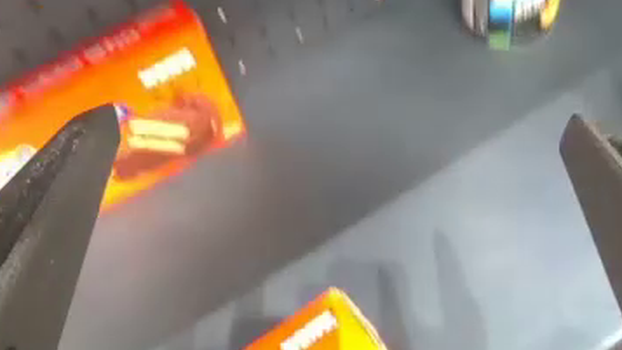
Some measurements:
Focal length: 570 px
Please tell me whether the surface at (262, 303) or the surface at (439, 114) is farther from the camera.
the surface at (439, 114)
Okay, the surface at (601, 74) versus the surface at (68, 56): which one's closer to the camera?
the surface at (68, 56)
Which one is more distant from the lens: the surface at (192, 162) or the surface at (122, 86)?
the surface at (192, 162)
distance from the surface at (192, 162) to the surface at (176, 9)?
4.3 inches
